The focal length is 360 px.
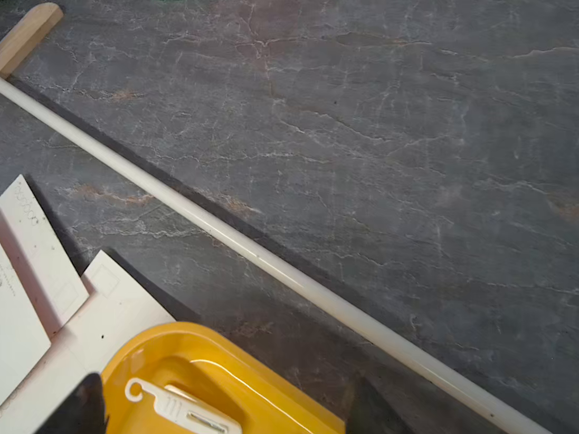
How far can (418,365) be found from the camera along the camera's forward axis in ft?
0.794

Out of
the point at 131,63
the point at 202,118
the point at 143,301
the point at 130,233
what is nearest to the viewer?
the point at 143,301

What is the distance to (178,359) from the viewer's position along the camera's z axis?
0.246 metres

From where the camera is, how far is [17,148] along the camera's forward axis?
1.010 feet

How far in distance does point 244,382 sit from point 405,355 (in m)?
0.103

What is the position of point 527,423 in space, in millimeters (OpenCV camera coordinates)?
(127, 106, 236)

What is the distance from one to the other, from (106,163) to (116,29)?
0.524ft

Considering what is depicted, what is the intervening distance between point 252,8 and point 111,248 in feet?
0.884

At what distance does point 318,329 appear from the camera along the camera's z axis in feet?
0.870

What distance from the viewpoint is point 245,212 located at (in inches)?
11.49

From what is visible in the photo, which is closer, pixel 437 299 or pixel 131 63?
pixel 437 299

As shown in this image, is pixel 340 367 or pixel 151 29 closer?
pixel 340 367

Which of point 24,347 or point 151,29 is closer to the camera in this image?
point 24,347

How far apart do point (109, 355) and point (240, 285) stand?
0.109 metres

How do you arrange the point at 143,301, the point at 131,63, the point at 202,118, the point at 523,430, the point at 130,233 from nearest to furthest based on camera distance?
the point at 523,430, the point at 143,301, the point at 130,233, the point at 202,118, the point at 131,63

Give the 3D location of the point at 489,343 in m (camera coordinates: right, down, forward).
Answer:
(0.125, 0.075, 0.267)

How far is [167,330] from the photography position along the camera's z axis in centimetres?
19.9

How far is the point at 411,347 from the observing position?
24.5 centimetres

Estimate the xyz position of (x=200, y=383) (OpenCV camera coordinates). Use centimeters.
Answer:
(-6.3, 10.7, 24.6)

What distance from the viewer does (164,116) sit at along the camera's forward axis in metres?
0.321

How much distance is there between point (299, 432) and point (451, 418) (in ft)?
0.307

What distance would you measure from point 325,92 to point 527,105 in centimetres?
15.7

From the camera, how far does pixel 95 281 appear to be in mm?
266
